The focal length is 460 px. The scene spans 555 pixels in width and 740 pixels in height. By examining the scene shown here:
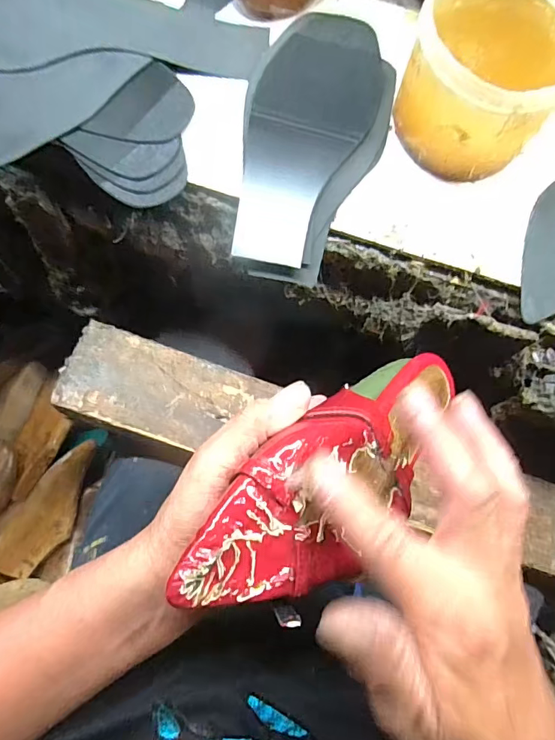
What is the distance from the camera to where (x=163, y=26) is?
0.360 meters

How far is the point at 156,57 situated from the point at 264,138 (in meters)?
0.102

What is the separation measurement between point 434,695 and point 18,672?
0.691 feet

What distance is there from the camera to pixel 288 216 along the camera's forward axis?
0.328m

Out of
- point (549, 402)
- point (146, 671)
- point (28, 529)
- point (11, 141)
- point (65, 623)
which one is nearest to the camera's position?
point (65, 623)

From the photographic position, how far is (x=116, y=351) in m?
0.430

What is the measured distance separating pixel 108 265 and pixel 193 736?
412 mm

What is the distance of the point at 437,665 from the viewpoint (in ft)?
0.561

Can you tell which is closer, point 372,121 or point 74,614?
point 74,614

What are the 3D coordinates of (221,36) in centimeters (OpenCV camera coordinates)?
(-4.3, -24.9, 36.7)

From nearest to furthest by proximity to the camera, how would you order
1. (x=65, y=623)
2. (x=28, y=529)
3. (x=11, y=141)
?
(x=65, y=623) < (x=11, y=141) < (x=28, y=529)

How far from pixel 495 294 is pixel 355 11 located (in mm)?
245

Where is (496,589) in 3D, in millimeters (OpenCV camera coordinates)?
(92, 92, 187)

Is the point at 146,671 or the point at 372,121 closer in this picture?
the point at 146,671

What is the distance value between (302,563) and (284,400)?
0.283 ft

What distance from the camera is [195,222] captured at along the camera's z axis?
1.186ft

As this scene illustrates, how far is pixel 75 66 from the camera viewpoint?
338 mm

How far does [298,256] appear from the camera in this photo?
0.323m

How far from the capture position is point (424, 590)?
7.04 inches

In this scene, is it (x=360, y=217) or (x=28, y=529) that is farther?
(x=28, y=529)

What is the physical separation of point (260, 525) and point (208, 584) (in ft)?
0.115

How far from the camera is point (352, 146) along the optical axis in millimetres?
337

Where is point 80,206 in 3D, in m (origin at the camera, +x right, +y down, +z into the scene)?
(-0.160, -0.131, 0.382)
